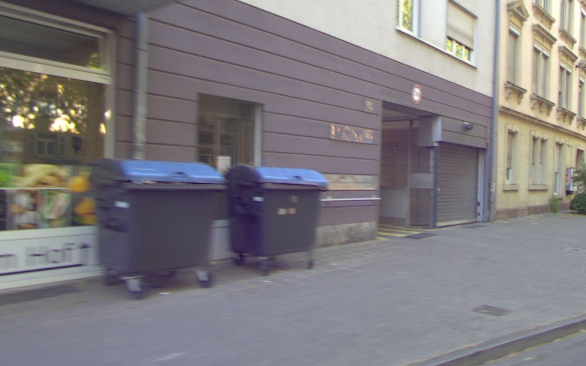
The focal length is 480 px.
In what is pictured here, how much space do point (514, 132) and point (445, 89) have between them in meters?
5.98

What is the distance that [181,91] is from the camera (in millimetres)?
6766

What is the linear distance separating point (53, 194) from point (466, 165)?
12.5 metres

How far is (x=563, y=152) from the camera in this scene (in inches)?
843

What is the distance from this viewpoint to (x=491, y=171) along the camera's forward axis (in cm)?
1472

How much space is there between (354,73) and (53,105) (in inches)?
216

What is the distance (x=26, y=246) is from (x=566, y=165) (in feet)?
72.7

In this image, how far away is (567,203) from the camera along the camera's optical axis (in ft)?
69.7

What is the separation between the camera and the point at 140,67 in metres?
6.24

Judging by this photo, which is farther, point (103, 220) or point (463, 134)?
point (463, 134)

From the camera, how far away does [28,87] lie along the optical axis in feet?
26.2

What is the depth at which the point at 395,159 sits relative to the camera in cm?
1704

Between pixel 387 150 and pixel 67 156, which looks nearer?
pixel 67 156

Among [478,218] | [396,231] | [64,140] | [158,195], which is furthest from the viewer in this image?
[478,218]

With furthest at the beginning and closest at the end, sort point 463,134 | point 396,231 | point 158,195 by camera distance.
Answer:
point 463,134 > point 396,231 > point 158,195

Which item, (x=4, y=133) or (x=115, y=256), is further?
(x=4, y=133)

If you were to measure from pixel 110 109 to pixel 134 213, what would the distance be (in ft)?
5.76

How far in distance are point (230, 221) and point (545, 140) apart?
16.8 metres

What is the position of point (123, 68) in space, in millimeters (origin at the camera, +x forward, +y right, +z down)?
(6179, -2081, -1366)

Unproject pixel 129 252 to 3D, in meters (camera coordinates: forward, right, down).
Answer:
(5.17, -1.68, 0.69)

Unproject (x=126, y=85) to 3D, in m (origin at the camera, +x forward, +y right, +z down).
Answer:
(6.21, -2.06, -1.17)

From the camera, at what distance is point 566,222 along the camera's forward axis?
48.4ft

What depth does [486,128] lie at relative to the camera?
47.2 feet
